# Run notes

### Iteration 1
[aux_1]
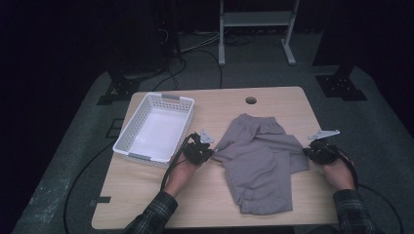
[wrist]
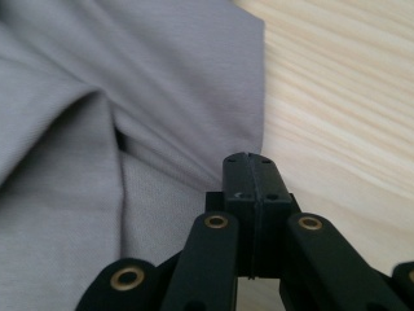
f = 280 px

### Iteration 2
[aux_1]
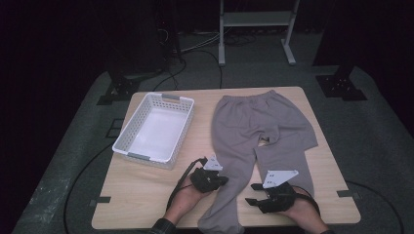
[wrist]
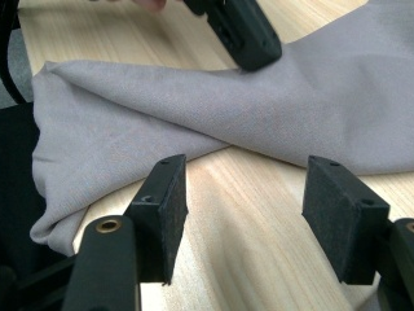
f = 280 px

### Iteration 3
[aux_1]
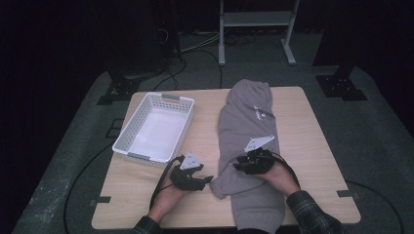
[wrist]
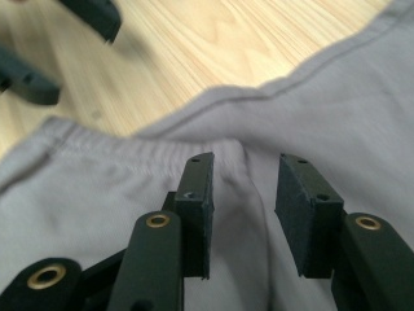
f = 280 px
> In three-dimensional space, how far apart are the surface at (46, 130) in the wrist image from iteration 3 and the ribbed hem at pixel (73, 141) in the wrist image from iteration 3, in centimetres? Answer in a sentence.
A straight line from the surface at (46, 130) in the wrist image from iteration 3 to the ribbed hem at pixel (73, 141) in the wrist image from iteration 3 would be 2.3 cm long.
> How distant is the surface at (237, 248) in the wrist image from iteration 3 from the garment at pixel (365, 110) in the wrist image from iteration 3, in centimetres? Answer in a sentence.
The distance from the garment at pixel (365, 110) in the wrist image from iteration 3 to the surface at (237, 248) in the wrist image from iteration 3 is 10.8 cm.
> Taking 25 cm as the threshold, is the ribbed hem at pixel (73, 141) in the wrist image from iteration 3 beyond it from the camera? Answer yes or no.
no
